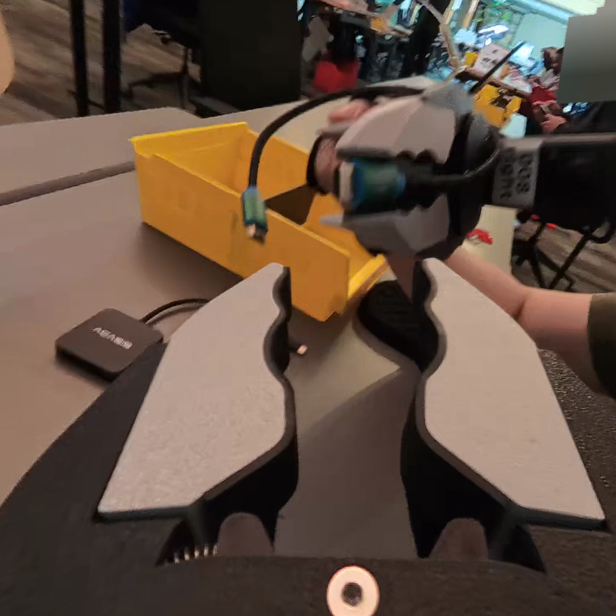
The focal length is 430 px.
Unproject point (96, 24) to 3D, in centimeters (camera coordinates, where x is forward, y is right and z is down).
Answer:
(414.3, -189.0, -263.9)

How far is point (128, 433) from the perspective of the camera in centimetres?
7.8

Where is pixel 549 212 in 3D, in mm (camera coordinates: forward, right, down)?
(243, 150, -59)

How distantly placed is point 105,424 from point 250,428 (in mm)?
25

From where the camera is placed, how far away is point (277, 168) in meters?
0.644

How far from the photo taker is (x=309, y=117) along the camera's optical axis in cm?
123.8

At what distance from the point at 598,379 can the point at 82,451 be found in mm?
470

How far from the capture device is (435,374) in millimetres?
83

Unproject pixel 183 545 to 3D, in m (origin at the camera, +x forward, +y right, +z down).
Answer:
(0.066, -0.017, 0.034)

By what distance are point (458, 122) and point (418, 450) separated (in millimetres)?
204

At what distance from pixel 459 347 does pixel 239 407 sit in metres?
0.047

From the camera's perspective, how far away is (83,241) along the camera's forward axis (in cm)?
49.7

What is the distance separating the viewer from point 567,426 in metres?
0.071

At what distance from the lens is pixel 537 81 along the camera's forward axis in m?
3.815

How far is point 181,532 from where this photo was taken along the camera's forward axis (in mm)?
65

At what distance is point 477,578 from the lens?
0.164ft
